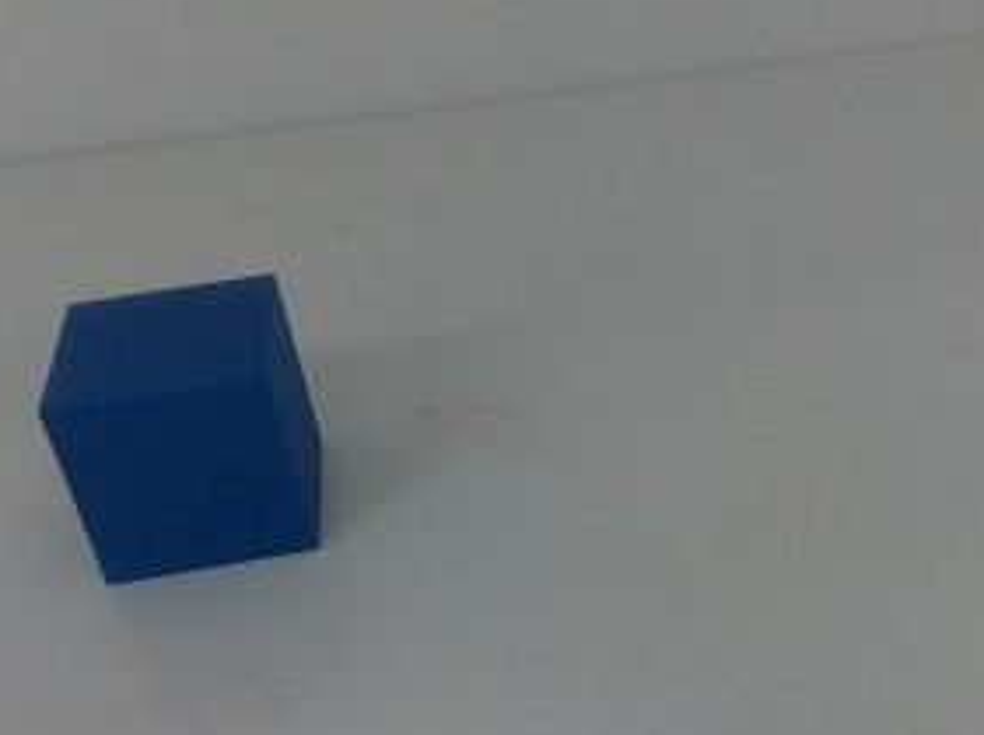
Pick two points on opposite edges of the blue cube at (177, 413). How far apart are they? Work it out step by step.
True span ≈ 6.9 cm
Endpoints: (156, 293), (205, 568)
Apparent span = √((205 − 156)² + (568 − 293)²) = 279 px
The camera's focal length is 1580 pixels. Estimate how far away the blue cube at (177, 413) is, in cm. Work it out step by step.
Depth = focal length × true span ÷ apparent span = 1580 × 6.9 ÷ 279 = 39.1 cm
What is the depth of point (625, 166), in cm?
56.2
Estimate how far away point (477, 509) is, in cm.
39.9
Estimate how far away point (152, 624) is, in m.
0.372
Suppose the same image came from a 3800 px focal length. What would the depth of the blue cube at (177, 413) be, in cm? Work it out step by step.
Depth = focal length × true span ÷ apparent span = 3800 × 6.9 ÷ 279 = 94.0 cm
